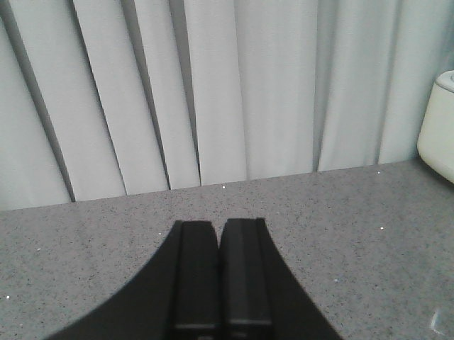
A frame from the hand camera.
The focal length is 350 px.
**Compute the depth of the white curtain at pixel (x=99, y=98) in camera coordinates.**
576 mm.

